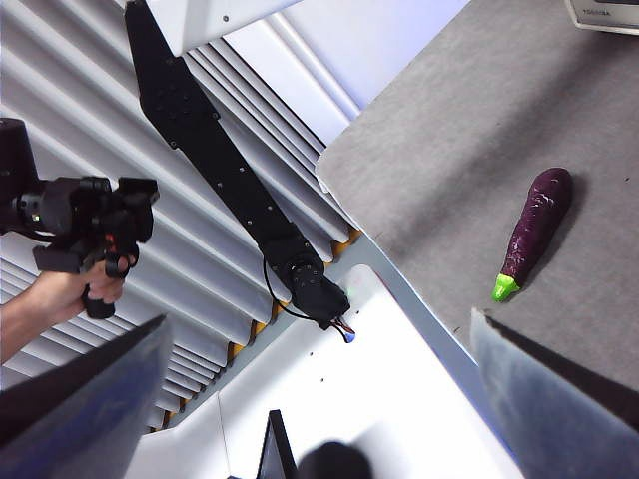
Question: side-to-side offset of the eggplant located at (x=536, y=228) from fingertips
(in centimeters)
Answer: 22.9 to the right

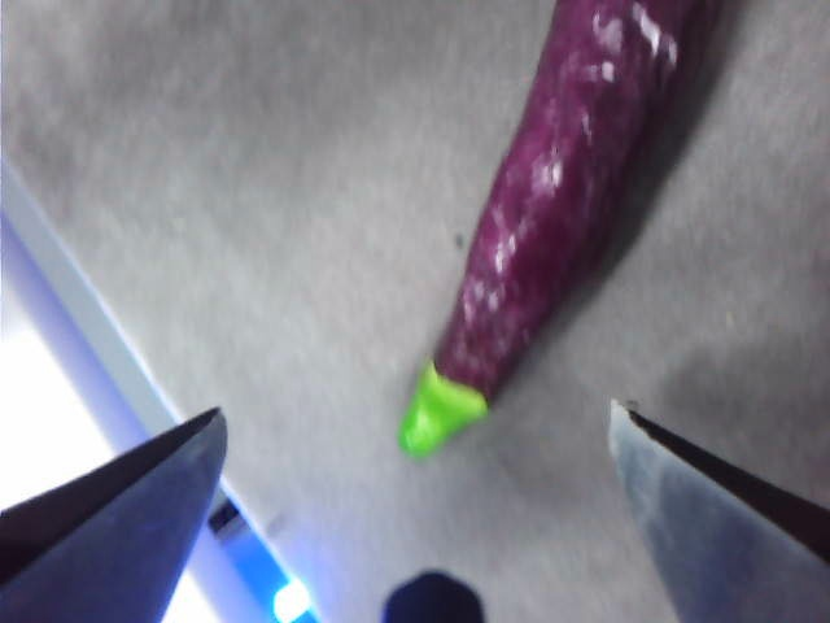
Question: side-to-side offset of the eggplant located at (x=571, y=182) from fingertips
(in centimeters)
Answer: 3.7 to the right

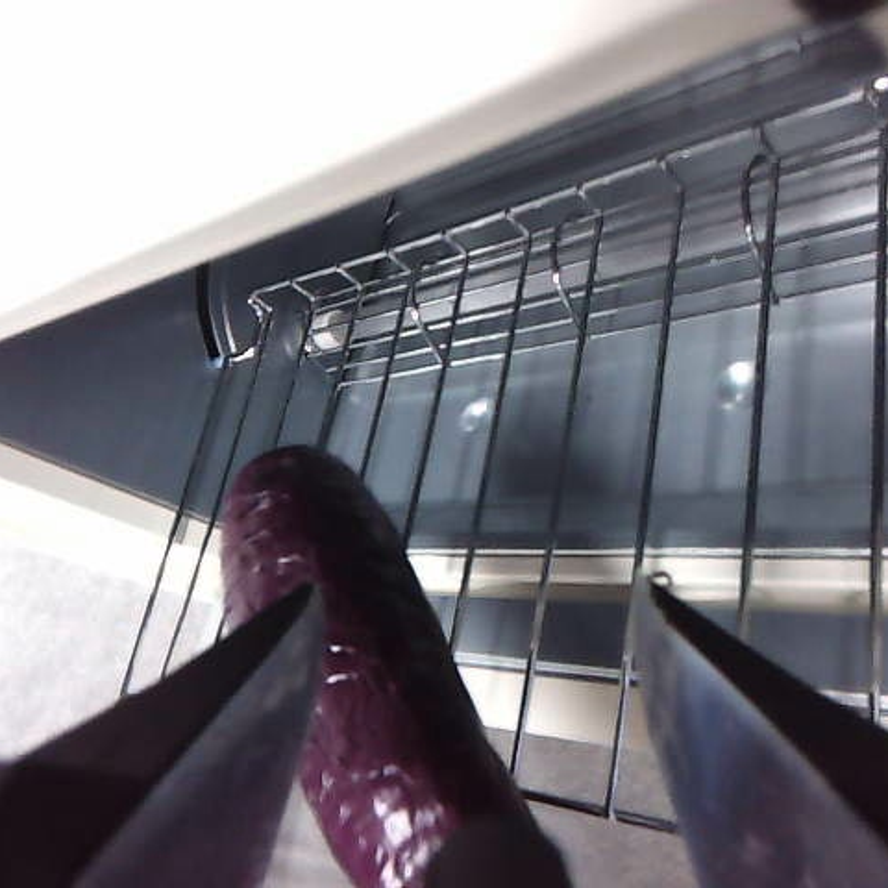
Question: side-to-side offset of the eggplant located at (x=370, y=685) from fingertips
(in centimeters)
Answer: 2.1 to the left

